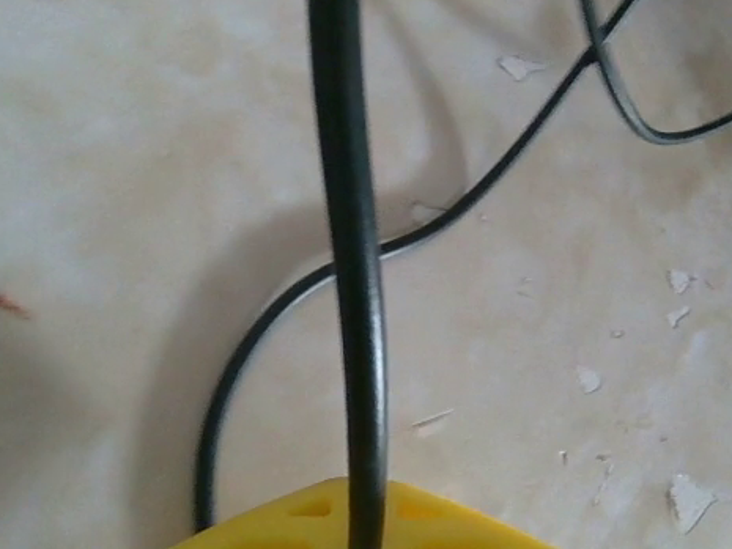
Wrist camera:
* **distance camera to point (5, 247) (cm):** 9.1
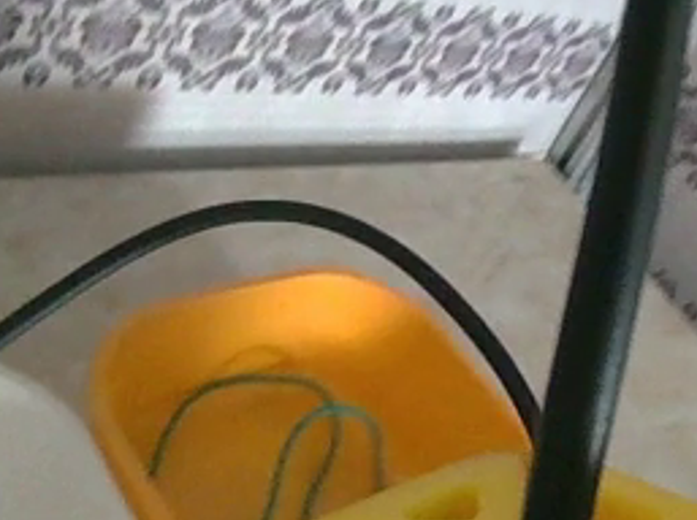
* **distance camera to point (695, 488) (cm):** 57.3
